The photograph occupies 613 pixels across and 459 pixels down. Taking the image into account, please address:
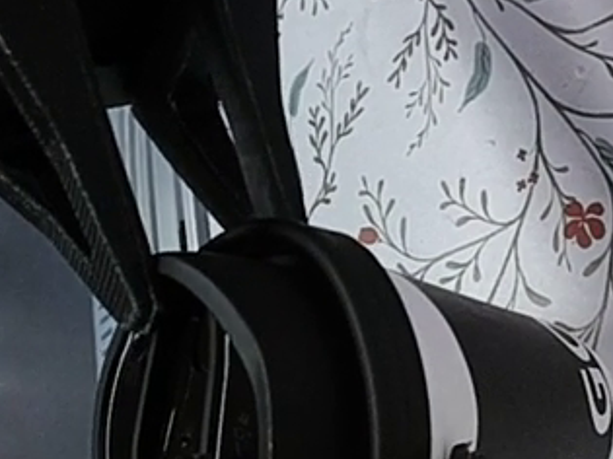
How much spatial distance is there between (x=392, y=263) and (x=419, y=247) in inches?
0.56

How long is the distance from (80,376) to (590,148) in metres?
0.37

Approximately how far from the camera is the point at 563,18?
0.679 ft

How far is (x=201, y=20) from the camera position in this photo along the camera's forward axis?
0.474 ft

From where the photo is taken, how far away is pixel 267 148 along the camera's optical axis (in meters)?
0.14

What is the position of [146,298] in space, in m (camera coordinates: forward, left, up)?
(0.115, 0.028, -0.013)

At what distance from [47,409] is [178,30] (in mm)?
407

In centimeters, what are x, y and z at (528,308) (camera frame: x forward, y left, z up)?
(20.2, -7.0, -2.6)

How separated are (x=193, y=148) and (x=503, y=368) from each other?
0.301 feet

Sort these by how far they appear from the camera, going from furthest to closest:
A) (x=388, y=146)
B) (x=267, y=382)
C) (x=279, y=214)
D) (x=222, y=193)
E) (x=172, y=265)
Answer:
(x=388, y=146), (x=222, y=193), (x=279, y=214), (x=172, y=265), (x=267, y=382)

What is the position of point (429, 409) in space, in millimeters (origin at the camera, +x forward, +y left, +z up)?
(94, -18, -27)

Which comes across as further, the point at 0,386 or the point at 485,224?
the point at 0,386

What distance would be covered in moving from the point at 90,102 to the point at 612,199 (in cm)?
15.0

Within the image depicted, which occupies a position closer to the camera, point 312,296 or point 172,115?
point 312,296

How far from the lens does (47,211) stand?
5.29 inches

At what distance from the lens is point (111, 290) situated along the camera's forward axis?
121 mm

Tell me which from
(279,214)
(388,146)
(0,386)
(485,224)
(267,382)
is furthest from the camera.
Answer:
(0,386)

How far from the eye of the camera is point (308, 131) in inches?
11.81

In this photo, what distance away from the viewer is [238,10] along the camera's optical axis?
5.43 inches

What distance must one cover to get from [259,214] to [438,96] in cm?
13.0

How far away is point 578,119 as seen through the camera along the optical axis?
0.20 meters

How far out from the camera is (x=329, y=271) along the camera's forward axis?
0.342 ft

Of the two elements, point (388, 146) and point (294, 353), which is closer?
point (294, 353)
